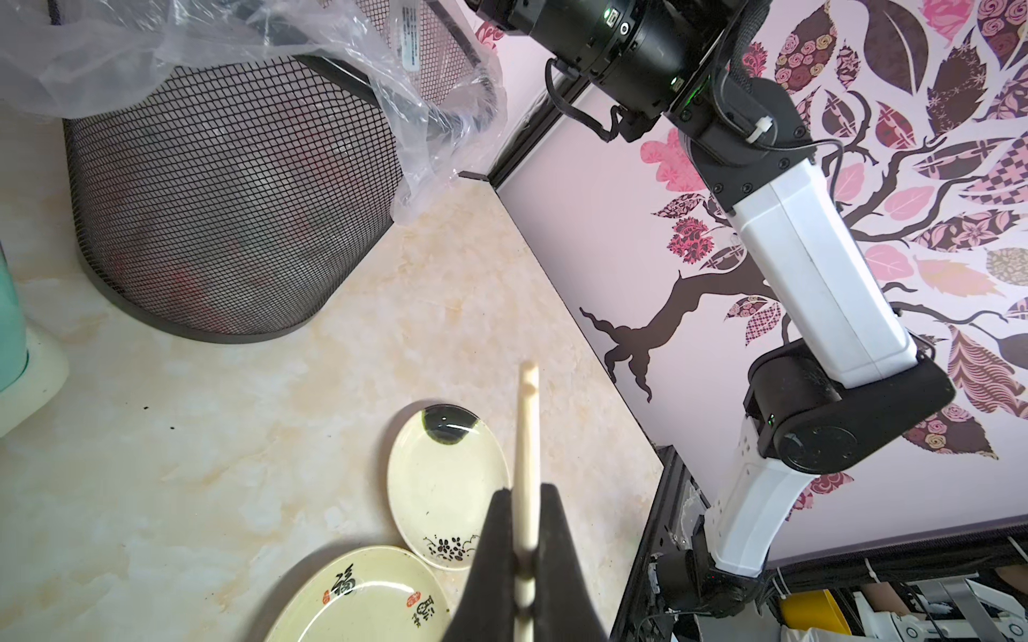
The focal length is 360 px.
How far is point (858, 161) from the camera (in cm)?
60.2
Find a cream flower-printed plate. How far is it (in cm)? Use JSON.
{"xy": [447, 464], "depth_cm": 39.5}
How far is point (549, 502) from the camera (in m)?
0.09
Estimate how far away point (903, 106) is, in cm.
56.6
